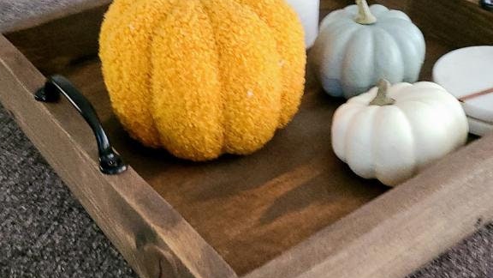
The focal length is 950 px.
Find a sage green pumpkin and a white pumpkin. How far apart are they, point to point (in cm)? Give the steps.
Sage green pumpkin: pixel (365, 48), depth ≈ 73.9 cm
White pumpkin: pixel (397, 129), depth ≈ 64.8 cm
Gap in the image plane ≈ 6.2 cm
Depth gap = 73.9 − 64.8 = 9.1 cm
Total distance = √(gap in the image plane² + depth gap²) = √(6.2² + 9.1²) = 11.0 cm
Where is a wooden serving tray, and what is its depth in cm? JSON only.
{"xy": [296, 190], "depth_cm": 67.1}
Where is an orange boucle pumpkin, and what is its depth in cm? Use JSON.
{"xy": [201, 58], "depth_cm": 64.6}
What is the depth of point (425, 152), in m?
0.655
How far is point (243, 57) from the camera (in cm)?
65.5
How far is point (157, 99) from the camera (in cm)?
65.9
